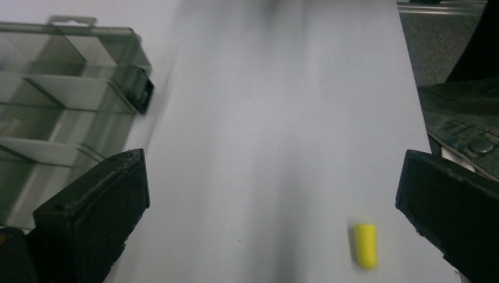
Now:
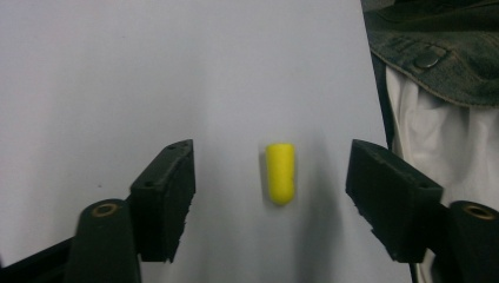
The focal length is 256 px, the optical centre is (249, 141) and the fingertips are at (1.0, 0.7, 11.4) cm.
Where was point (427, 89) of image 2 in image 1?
[483, 172]
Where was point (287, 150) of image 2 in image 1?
[371, 229]
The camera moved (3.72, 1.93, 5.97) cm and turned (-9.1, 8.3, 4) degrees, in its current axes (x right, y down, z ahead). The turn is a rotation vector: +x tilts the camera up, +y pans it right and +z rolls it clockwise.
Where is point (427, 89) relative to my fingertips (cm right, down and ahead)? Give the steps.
Match in image 1: (483, 172)
Lens distortion: small
With the camera's turn undone = (483, 172) rotated by (9.1, -8.3, -4) degrees = (422, 117)
Shift in y = 117 - 89 = 28 px
Pixels from centre = 117 - 141 = -24 px
Depth = (focal length * move down - pixels from centre * move ahead) / shift = (256 * 1.93 - (-24) * 5.97) / 28 = (494.08 - (-143.28)) / 28 = 637.36 / 28 = 22.8 cm
Right of the camera ~ 16.0 cm
Down from the camera ~ -4.7 cm
Offset = (right, down, depth) - fingertips = (16.0, -4.7, 22.8) - (1.0, 0.7, 11.4) = (15.0, -5.4, 11.4) cm
Between the fingers? no
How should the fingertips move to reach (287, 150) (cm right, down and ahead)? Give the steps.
Match in image 1: (371, 229)
Lens distortion: small
With the camera's turn undone = (371, 229) rotated by (9.1, -8.3, -4) degrees = (328, 175)
Shift in x = 328 - 287 = 41 px
Pixels from centre = 328 - 249 = 79 px
Depth = (focal length * move right - pixels from centre * move ahead) / shift = (256 * 3.72 - 79 * 5.97) / 41 = (952.32 - 471.63) / 41 = 480.69 / 41 = 11.7 cm
Right of the camera = (x - centre x) * depth / focal length = (287 - 249) * 11.7 / 256 = 1.7 cm
Down from the camera = (y - centre y) * depth / focal length = (150 - 141) * 11.7 / 256 = 0.4 cm
Offset = (right, down, depth) - fingertips = (1.7, 0.4, 11.7) - (1.0, 0.7, 11.4) = (0.7, -0.3, 0.3) cm
Between the fingers? yes
